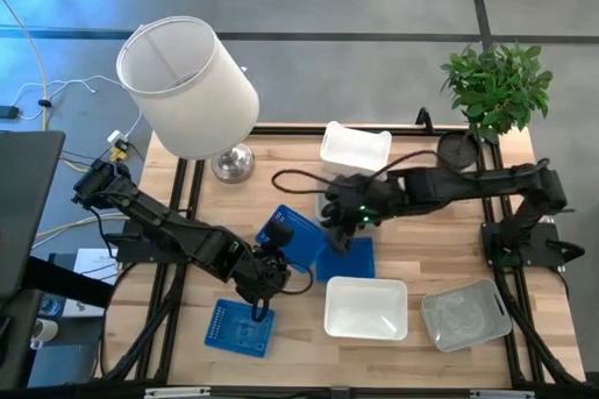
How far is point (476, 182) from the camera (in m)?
0.628
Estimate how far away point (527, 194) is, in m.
0.642
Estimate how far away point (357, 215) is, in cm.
70.9
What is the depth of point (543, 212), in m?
0.680
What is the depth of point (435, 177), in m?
0.628
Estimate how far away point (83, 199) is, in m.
0.667
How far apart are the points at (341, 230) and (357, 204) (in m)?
0.108
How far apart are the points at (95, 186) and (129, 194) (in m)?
0.089
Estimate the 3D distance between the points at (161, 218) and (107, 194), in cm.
9.5
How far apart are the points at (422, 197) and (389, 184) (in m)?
0.061
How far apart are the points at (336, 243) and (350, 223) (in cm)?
6.1
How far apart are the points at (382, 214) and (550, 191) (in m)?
0.307
